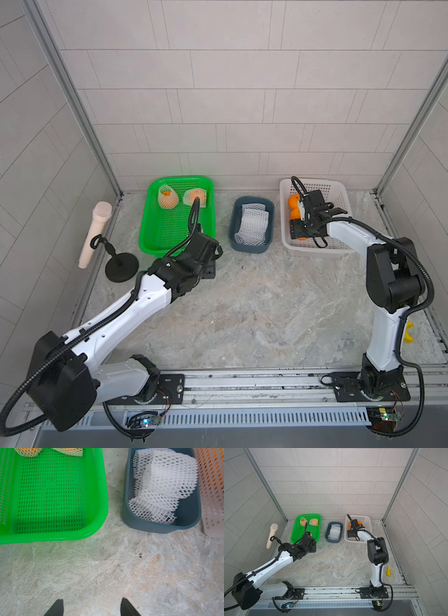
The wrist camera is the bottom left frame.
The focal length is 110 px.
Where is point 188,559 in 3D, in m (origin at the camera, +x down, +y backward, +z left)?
(0.064, -0.299, -0.183)

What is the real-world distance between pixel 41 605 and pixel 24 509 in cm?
22.5

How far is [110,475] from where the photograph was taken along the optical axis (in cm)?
34.1

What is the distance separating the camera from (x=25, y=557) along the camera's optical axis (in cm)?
21.9

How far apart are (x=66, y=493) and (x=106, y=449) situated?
0.644ft

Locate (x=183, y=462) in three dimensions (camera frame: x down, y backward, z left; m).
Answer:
(-0.132, -0.261, -0.141)

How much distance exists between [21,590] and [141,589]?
0.267 m

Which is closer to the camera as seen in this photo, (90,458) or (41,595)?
(41,595)

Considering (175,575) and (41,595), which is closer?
(41,595)

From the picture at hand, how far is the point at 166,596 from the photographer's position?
26.0 cm

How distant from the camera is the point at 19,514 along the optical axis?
24.6 centimetres

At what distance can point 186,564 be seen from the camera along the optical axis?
29.4 centimetres

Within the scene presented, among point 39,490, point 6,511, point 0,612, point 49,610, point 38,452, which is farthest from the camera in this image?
point 38,452

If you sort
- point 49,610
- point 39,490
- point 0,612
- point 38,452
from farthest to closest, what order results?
point 38,452 → point 39,490 → point 0,612 → point 49,610

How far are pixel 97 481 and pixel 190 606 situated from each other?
1.053ft

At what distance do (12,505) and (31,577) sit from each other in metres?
0.183

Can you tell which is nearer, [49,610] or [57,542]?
[49,610]

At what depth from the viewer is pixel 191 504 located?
0.941ft

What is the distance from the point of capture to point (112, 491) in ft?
1.057

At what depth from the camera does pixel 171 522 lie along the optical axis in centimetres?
30.5

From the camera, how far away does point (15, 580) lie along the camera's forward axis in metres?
0.201

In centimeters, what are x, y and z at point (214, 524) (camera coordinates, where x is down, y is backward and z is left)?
(-1.4, -30.1, -23.3)

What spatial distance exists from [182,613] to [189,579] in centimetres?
7.4
